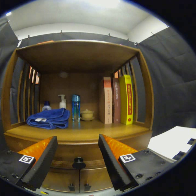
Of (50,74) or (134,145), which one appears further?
(50,74)

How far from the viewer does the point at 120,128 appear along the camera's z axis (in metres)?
0.35

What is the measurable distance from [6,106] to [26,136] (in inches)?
5.87

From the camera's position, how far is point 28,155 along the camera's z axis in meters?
0.06

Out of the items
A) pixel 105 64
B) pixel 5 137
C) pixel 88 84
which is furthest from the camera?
pixel 88 84

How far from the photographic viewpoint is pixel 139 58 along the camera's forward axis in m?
0.35

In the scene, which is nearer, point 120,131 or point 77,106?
point 120,131

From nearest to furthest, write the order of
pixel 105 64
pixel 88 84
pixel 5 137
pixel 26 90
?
pixel 5 137 → pixel 26 90 → pixel 105 64 → pixel 88 84

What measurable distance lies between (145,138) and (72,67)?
1.903 ft

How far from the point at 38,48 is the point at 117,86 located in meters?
0.44

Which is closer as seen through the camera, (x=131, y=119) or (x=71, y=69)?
(x=131, y=119)

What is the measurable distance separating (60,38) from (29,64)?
99.6 centimetres

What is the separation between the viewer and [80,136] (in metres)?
0.26

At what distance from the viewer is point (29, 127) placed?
10.62 inches

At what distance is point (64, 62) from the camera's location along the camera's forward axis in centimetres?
43.3

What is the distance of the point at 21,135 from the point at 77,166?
21.3 centimetres

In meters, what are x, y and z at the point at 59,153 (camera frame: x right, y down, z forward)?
(-0.103, 0.191, 0.195)

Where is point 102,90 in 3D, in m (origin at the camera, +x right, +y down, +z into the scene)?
(0.027, -0.052, 0.507)

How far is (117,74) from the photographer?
0.64m

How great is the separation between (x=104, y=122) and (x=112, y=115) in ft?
0.20

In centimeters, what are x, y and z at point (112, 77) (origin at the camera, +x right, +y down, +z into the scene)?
(8.6, -12.9, 49.4)

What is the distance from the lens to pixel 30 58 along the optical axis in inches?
12.36

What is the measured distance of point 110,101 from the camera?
0.46 m
